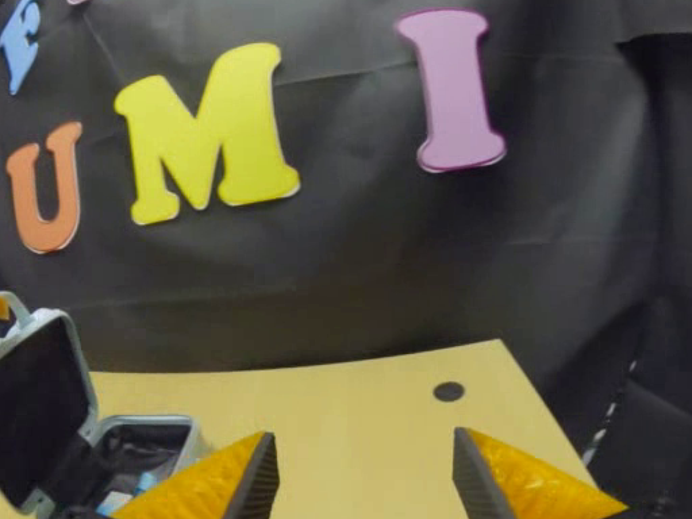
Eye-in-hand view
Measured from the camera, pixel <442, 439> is 517 mm away.
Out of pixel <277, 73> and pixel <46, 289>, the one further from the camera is pixel <46, 289>.
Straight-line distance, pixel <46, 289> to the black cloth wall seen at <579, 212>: 1106 mm.
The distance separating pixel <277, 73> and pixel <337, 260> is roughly 366 mm.
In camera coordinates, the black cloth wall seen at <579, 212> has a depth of 666 mm.
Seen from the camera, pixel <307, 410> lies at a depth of 636 mm.
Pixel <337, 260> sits 706 mm from the camera.
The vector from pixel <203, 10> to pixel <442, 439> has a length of 884 mm.
